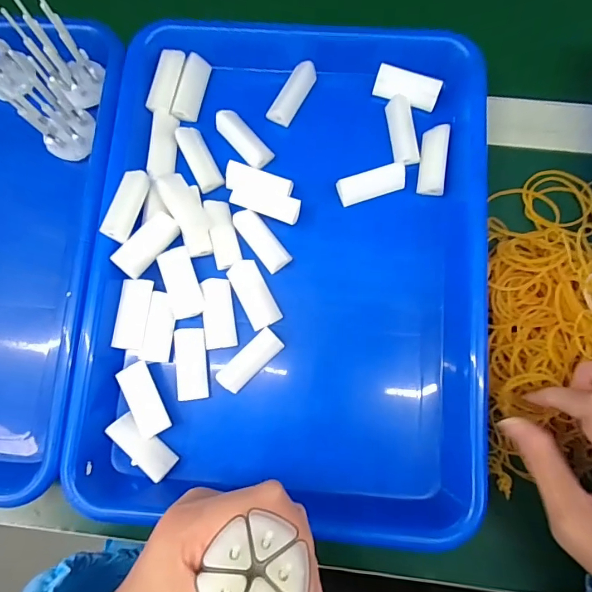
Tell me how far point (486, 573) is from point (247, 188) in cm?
29.4

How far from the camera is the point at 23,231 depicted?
1.141 ft

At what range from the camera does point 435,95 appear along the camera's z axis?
0.291 metres

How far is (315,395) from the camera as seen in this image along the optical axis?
0.916 feet

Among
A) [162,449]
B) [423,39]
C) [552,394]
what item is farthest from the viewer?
[423,39]

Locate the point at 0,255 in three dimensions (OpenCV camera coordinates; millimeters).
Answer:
(-242, -34, 339)

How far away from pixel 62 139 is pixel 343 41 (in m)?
0.215

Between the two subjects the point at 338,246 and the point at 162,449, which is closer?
the point at 162,449

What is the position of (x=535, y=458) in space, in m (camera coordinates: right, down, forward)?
(0.131, 0.089, 0.226)

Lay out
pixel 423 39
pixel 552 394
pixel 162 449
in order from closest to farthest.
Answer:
pixel 552 394
pixel 162 449
pixel 423 39

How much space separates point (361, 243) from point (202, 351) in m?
0.131

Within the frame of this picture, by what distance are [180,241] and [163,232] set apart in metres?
0.013

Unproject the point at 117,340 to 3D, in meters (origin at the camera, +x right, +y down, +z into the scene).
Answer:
(-0.115, 0.029, 0.267)

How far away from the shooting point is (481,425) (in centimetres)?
24.3

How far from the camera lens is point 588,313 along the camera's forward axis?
0.826ft

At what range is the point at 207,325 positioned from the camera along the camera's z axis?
0.275 m

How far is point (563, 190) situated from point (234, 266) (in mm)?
242

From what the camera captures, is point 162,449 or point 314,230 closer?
point 162,449

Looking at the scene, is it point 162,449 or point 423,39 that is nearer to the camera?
point 162,449

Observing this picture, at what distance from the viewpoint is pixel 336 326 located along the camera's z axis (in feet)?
0.929

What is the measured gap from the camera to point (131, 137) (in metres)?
0.287

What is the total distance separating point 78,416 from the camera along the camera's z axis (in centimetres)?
25.0

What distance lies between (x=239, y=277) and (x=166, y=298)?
49mm
